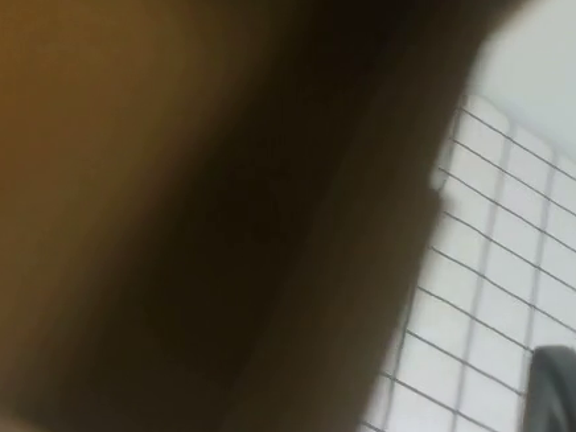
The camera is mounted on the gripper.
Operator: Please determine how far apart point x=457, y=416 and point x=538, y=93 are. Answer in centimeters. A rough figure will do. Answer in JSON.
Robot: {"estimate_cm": 30}
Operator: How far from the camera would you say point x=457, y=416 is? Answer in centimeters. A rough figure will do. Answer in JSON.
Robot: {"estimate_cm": 51}
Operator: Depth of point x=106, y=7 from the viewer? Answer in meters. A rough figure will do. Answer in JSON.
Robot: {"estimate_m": 0.37}
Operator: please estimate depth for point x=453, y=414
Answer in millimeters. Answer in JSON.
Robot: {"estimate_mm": 514}
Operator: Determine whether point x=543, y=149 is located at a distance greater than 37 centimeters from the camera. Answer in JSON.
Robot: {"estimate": true}
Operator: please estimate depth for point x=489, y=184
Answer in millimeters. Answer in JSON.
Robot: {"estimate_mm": 651}
